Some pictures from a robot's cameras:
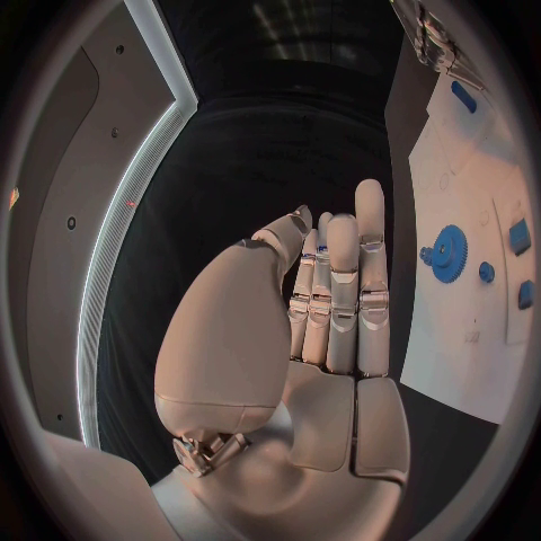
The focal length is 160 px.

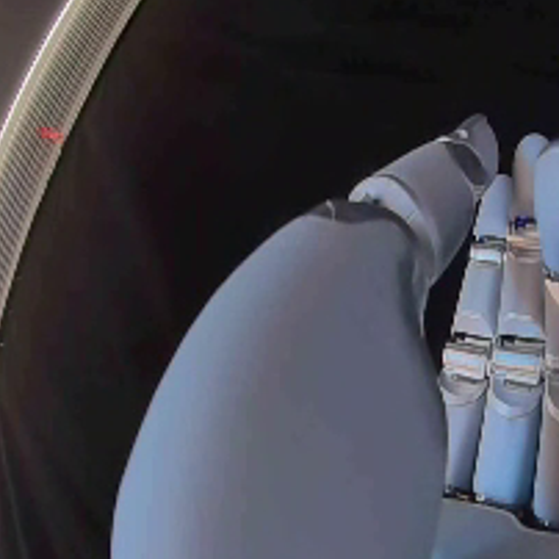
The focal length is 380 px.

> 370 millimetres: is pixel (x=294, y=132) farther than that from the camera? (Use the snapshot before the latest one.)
yes
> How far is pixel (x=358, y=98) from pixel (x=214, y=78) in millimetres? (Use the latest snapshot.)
451 millimetres or so.
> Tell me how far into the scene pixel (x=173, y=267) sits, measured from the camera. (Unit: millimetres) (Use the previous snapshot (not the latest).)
Roughly 753 millimetres from the viewpoint.
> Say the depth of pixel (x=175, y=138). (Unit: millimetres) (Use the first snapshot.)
Estimated at 1192 millimetres.
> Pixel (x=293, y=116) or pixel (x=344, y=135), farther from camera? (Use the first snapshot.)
It's pixel (x=293, y=116).
